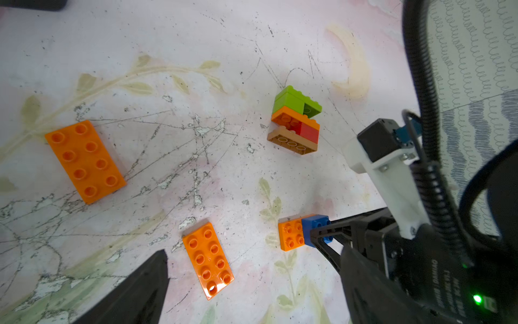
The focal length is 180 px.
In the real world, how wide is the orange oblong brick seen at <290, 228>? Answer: 3.3 centimetres
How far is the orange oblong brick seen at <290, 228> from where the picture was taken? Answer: 23.6 centimetres
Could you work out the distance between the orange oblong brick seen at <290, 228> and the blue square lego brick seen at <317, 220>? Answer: 3.6 centimetres
